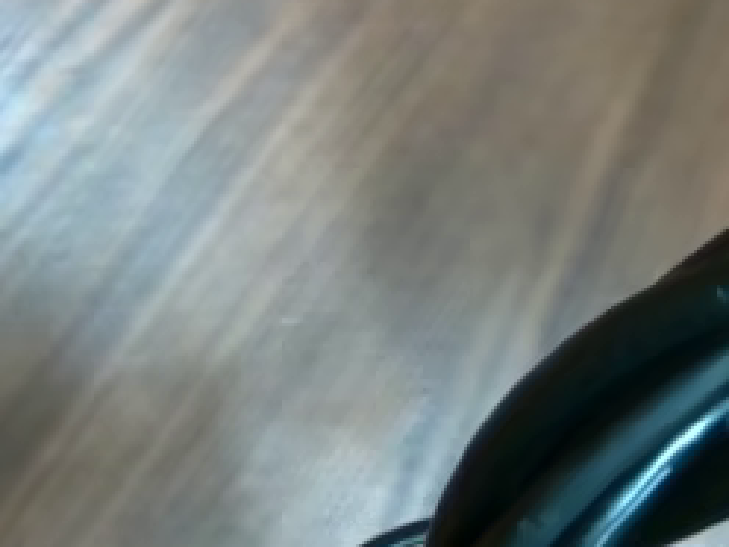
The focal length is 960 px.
Guess how far the surface at <489, 377> is from the lens.
Options: 10.8 inches | 2.3 inches | 3.9 inches | 6.5 inches
10.8 inches
Distance, the surface at <386, 539> to the surface at <116, 327>?
Options: 1.9 inches | 3.6 inches
3.6 inches
how far apart the surface at <207, 292> and the surface at <692, 124>
Options: 6.4 inches | 10.8 inches | 18.2 inches | 3.8 inches
6.4 inches
Where along the depth axis is the surface at <321, 210>, counting from the camera?
Options: 10.1 inches | 20.4 inches
10.1 inches
Which one is more in the foreground, the surface at <692, 124> or the surface at <136, 166>?
Options: the surface at <692, 124> | the surface at <136, 166>
the surface at <136, 166>
More than 20 inches between the camera and the surface at <386, 539>?
Options: No | Yes
No
What distance is the surface at <207, 292> from the camera at?
Options: 3.0 inches | 1.7 inches | 9.7 inches | 5.4 inches
9.7 inches
What's the distance to the surface at <116, 327> from the camera position?
Options: 9.4 inches | 6.1 inches | 14.7 inches | 22.9 inches
9.4 inches
